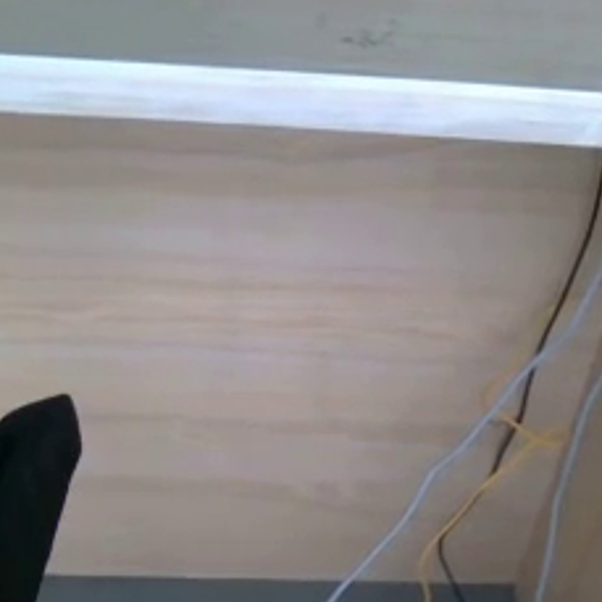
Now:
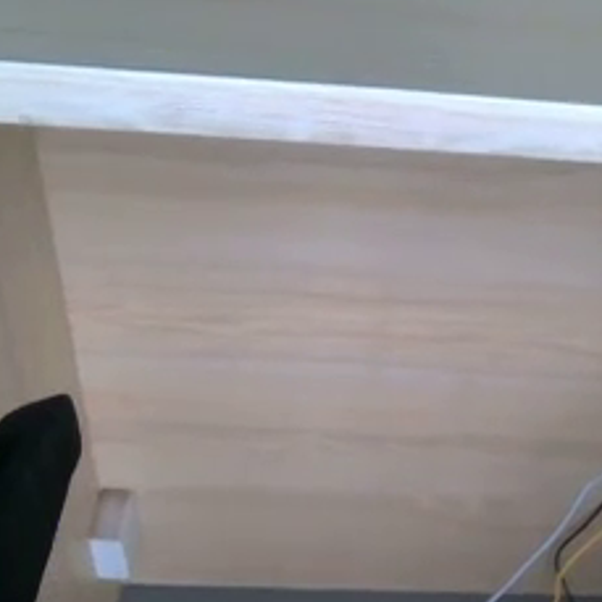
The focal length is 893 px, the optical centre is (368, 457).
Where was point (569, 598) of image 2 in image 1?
[452, 586]
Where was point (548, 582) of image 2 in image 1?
[435, 570]
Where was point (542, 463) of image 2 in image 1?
[410, 449]
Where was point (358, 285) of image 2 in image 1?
[195, 269]
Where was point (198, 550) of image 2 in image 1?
[80, 538]
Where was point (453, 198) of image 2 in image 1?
[274, 181]
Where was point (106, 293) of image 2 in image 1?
out of view
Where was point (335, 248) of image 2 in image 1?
[165, 232]
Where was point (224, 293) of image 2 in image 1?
[63, 277]
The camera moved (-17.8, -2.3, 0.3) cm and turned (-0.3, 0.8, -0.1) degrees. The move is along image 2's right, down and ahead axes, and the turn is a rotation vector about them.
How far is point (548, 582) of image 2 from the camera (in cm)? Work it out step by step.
Same point in image 1: (435, 570)
Lens distortion: small
Without the rotation = (435, 570) rotated by (0.3, -0.8, 0.1) degrees = (422, 565)
Disparity in x = 422 - 548 = -126 px
Pixels from centre = 422 - 368 = 54 px
Depth = (focal length × move right - pixels from centre × move ahead) / disparity = (893 × (-17.8) - 54 × 0.3) / (-126) = (-15895.4 - 16.2) / (-126) = -15911.6 / (-126) = 126.3 cm
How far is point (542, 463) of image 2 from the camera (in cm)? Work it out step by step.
Same point in image 1: (410, 449)
Lens distortion: small
Without the rotation = (410, 449) rotated by (0.3, -0.8, 0.1) degrees = (398, 444)
Disparity in x = 398 - 542 = -144 px
Pixels from centre = 398 - 368 = 30 px
Depth = (focal length × move right - pixels from centre × move ahead) / disparity = (893 × (-17.8) - 30 × 0.3) / (-144) = (-15895.4 - 9) / (-144) = -15904.4 / (-144) = 110.4 cm
